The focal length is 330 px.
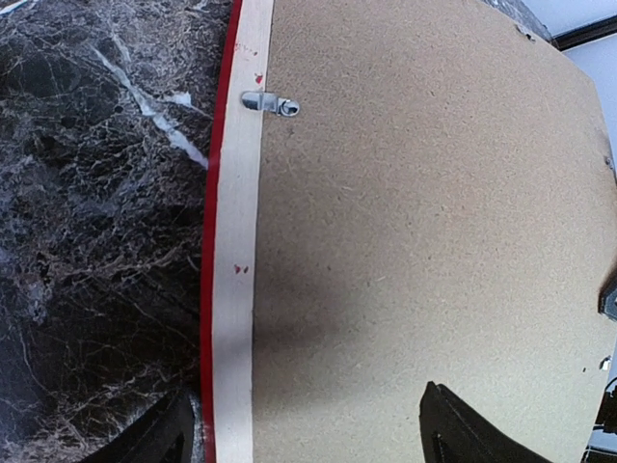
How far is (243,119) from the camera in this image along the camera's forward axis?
130mm

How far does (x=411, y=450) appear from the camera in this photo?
0.475ft

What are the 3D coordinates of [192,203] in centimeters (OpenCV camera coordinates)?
(-4.3, -1.2, 12.7)

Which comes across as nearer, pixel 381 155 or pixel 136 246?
pixel 136 246

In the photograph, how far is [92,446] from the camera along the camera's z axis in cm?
9.7

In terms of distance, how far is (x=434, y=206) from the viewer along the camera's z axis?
15.8 cm

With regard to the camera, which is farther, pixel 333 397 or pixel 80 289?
pixel 333 397

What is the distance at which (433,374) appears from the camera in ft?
0.498

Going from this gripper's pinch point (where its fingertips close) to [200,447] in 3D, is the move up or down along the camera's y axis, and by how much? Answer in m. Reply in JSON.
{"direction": "down", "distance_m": 0.039}

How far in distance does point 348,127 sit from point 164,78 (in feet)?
0.280

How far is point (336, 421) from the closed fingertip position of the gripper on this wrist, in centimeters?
5.3

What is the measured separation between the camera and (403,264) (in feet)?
0.486

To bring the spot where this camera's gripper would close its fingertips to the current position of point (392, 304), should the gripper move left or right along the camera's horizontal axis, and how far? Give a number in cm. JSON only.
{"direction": "right", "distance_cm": 4.0}

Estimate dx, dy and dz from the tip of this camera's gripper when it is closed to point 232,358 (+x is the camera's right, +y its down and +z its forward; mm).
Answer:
(-29, -5, 29)

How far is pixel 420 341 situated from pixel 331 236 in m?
0.072

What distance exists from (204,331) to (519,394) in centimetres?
21.1

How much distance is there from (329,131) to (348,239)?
0.049 metres

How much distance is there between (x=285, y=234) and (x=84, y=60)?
0.116 meters

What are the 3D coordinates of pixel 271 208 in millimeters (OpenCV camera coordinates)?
(-11, -10, 132)

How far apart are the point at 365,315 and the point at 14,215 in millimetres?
150

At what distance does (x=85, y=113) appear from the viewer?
0.350 ft

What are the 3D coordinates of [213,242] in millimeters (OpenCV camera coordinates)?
(-33, 4, 123)

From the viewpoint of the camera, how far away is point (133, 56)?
116 millimetres

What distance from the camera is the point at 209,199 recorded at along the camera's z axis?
0.126 metres
